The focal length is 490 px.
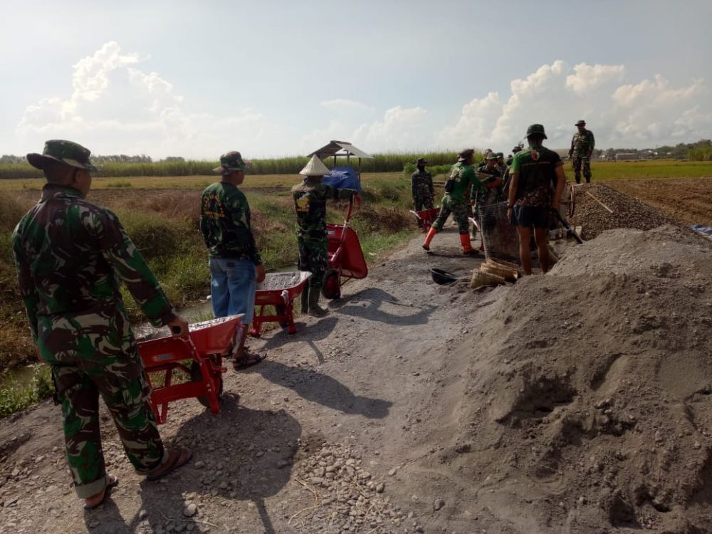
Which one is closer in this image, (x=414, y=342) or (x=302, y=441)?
(x=302, y=441)

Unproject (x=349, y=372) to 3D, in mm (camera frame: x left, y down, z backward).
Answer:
(63, 990, -4570)

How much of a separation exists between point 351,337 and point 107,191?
981 inches

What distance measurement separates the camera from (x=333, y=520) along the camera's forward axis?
2754mm

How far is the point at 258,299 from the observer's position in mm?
5574

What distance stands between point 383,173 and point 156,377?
1475 inches

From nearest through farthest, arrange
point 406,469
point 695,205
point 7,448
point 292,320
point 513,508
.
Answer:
1. point 513,508
2. point 406,469
3. point 7,448
4. point 292,320
5. point 695,205

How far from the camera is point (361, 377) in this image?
14.5ft

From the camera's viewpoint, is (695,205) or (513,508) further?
(695,205)

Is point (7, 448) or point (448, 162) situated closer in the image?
point (7, 448)

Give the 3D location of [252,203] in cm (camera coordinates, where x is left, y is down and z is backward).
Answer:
(377, -229, -1775)

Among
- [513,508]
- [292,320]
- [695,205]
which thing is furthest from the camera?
[695,205]

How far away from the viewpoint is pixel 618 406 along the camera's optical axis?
289 cm

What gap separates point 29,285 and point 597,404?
133 inches

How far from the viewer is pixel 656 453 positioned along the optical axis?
260 cm

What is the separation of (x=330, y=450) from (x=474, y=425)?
1.00m

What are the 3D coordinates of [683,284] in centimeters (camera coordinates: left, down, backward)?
(-244, 13, -363)

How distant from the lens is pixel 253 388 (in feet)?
14.6

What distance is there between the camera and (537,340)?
359cm

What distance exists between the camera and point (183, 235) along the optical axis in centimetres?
1305

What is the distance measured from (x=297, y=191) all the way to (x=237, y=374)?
2.40 m

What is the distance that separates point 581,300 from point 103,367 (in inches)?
133

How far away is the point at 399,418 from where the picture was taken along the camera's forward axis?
12.1 ft
